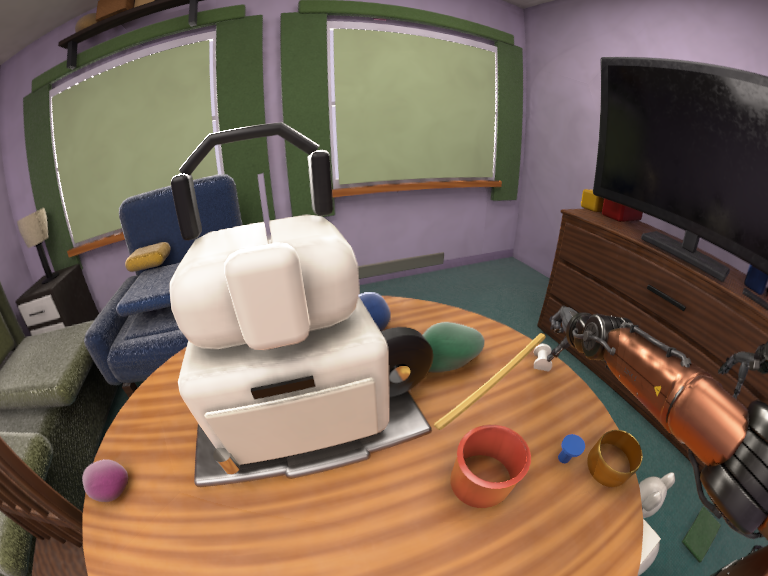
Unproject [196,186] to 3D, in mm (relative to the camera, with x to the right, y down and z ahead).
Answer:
(-1053, -570, 1404)

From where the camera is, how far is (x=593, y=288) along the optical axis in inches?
56.48

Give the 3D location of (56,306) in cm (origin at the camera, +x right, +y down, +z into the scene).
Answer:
(-222.9, 12.6, 117.6)

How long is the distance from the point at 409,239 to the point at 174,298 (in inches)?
92.59

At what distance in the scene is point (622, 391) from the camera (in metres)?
1.275

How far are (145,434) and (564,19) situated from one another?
346.3cm

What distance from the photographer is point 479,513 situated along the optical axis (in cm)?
34.8

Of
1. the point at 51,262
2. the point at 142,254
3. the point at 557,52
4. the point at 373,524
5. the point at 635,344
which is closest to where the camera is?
the point at 635,344

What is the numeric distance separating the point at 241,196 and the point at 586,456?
7.185 ft

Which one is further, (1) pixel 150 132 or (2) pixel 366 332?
(1) pixel 150 132

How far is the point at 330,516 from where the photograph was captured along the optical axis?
35.4cm

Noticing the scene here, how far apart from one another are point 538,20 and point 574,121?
110.5 cm

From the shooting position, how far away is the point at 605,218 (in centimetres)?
145.4

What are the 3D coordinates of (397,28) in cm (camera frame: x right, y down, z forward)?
(9.9, -190.4, 164.0)

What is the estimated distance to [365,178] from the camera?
2.109 m

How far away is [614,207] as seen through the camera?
140.8 centimetres

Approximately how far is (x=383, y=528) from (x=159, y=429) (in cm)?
48.1

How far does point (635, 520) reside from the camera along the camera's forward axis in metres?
0.261

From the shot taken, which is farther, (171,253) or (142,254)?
(171,253)

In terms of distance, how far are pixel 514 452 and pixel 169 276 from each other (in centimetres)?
156.6

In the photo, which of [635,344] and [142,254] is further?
[142,254]

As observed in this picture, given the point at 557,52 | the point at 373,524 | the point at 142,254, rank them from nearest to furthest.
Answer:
the point at 373,524 → the point at 142,254 → the point at 557,52

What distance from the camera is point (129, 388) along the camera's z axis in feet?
3.529
